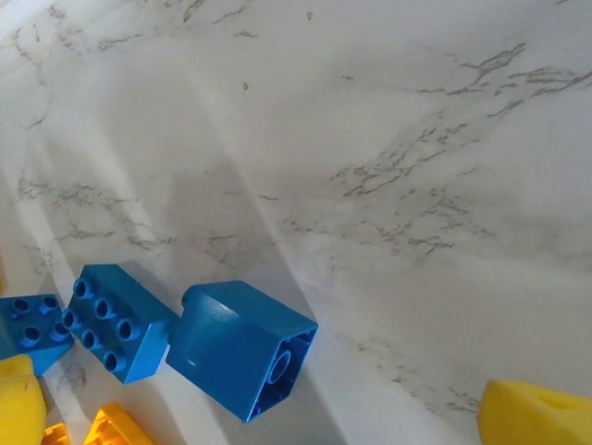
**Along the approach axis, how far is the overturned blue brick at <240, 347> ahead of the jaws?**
about 5 centimeters

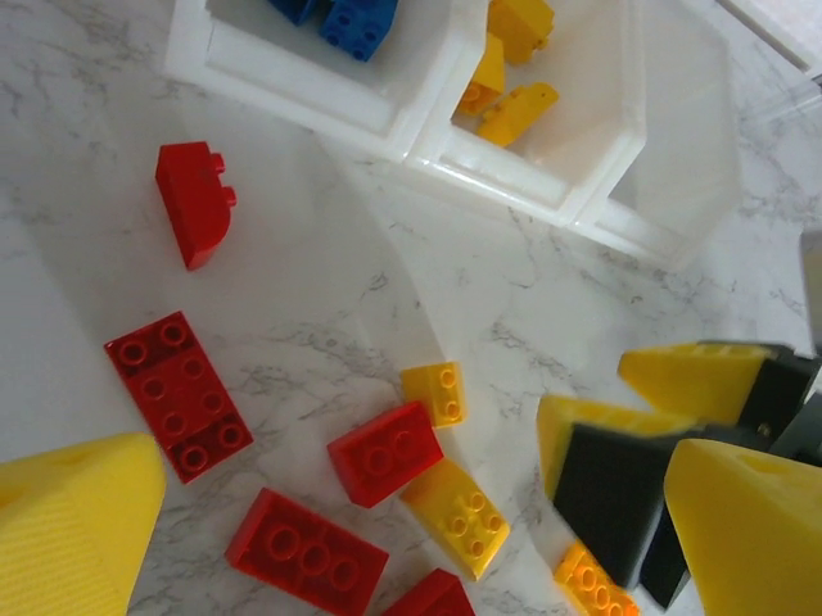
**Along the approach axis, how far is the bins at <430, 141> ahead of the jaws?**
about 21 centimeters

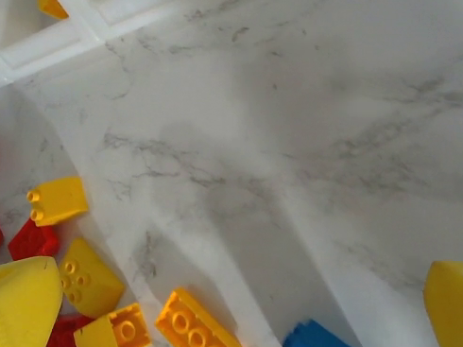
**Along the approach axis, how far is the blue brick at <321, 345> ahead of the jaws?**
about 7 centimeters

